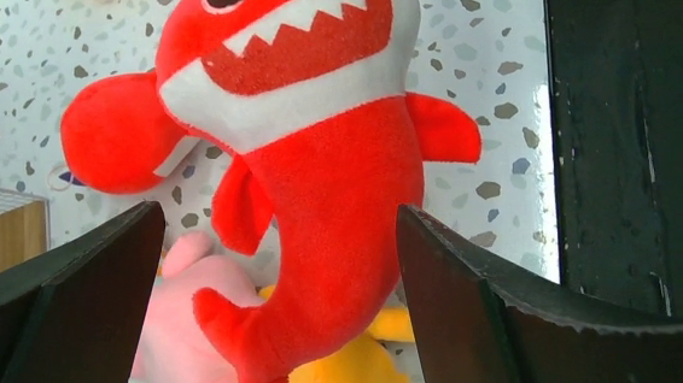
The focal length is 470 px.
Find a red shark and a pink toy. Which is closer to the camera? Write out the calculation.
Red shark: pixel (281, 69), depth ≈ 18.8 cm
Pink toy: pixel (185, 372), depth ≈ 32.8 cm
Comparison: 18.8 < 32.8
Answer: red shark
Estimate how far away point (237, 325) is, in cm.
18.2
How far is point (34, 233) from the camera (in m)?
0.492
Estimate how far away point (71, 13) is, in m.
0.597
